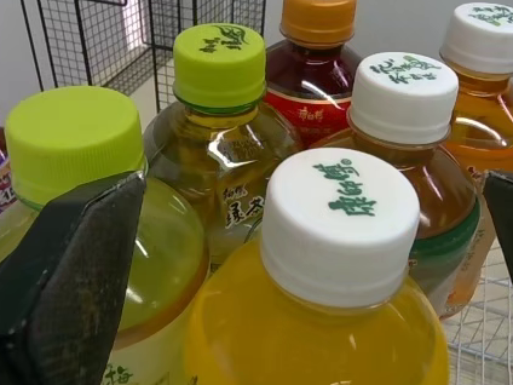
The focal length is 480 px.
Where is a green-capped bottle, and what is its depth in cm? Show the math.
Pixel: (217, 144)
Edge pixels: (180, 35), (250, 226)
Apparent size = sqrt((250 - 180)^2 + (226 - 35)^2) = 203 px
Physical size: about 7.0 cm
Depth = focal length * physical size / apparent size = 480 * 7.0 / 203 = 16.6 cm
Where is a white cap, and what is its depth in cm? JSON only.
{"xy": [340, 208], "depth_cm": 8.6}
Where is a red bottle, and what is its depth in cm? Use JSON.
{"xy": [311, 65], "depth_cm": 20.6}
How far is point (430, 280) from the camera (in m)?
0.159
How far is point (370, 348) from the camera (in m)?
0.094
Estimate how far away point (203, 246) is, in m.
0.142
